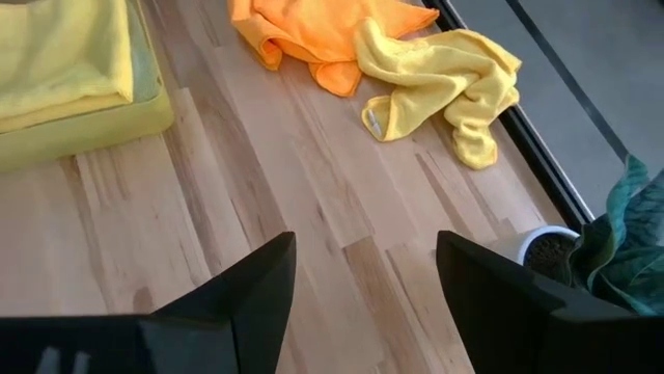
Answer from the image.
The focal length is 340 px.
Left or right: which way must the jaws travel to line up with the yellow towel located at (450, 71)?
Right

Gripper needs to face the plant located at (620, 264). What's the shift across and up/down?
Right 0.211 m, down 0.092 m

What is the forward (approach-axis) distance from the jaw tips to the cloth located at (303, 29)?
Around 0.374 m

How far must I push the gripper forward so the fingertips line up with the plant located at (620, 264)?
Around 0.127 m

how much to nudge the hand left or right for the cloth located at (303, 29)
Left 0.056 m

Tell me the along-axis distance from the gripper's tips to the yellow towel located at (450, 71).
Around 0.349 m

